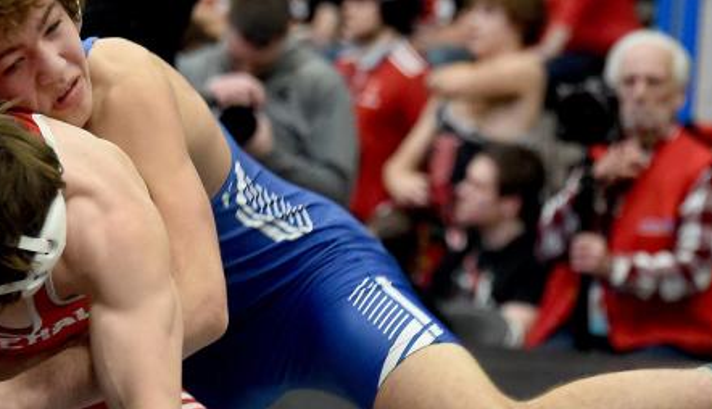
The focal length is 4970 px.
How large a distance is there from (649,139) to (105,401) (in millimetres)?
8580

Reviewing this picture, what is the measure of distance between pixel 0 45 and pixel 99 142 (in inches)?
11.9

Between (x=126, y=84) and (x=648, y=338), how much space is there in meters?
8.13

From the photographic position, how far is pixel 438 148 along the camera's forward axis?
653 inches

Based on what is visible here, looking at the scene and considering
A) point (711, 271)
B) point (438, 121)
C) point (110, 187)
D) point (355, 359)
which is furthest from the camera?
point (438, 121)

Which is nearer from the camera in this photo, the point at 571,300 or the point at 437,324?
the point at 437,324

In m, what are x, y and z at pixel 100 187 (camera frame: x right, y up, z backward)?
(-0.30, 0.02, -5.92)

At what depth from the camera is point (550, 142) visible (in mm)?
17229

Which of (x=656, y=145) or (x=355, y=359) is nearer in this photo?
(x=355, y=359)

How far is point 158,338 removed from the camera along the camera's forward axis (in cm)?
589

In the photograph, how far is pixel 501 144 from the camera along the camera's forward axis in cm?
1590

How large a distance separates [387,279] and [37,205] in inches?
83.5

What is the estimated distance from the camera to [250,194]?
25.4 feet

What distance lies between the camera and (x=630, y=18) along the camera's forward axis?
18278mm

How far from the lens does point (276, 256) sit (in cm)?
766

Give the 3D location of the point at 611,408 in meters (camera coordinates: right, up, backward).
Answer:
(0.38, -0.30, -7.39)

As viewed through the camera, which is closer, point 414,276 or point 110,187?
point 110,187

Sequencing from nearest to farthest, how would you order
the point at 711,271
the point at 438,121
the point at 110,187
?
the point at 110,187
the point at 711,271
the point at 438,121

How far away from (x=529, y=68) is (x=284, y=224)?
901 centimetres

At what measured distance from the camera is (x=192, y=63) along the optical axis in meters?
15.8

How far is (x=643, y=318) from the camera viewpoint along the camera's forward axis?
581 inches

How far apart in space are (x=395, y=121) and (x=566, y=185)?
243 centimetres

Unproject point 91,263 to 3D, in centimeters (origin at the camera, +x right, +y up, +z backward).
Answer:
(-31, -7, -583)
